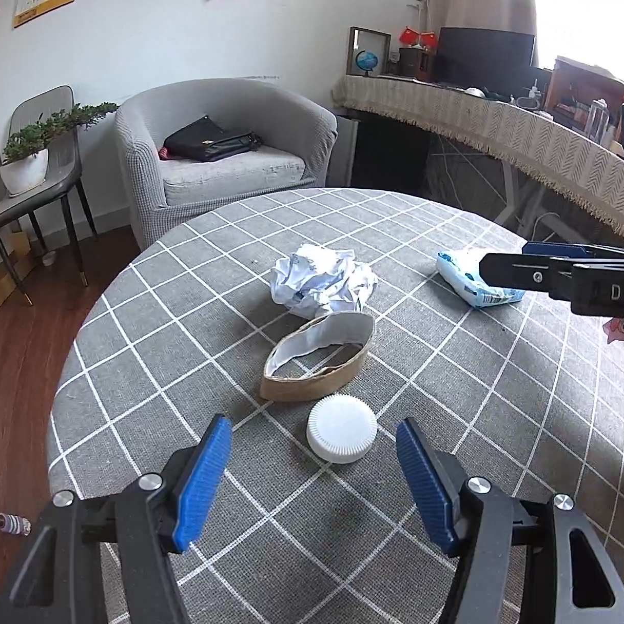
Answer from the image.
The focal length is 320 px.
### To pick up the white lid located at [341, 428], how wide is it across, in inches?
It measures about 1.2 in.

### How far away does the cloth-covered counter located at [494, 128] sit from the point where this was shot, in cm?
66.3 cm or so.

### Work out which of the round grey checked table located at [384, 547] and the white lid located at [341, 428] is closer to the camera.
The round grey checked table is nearer.

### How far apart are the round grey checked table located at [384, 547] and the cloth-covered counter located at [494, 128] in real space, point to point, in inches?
Around 40.9 in, point to point.

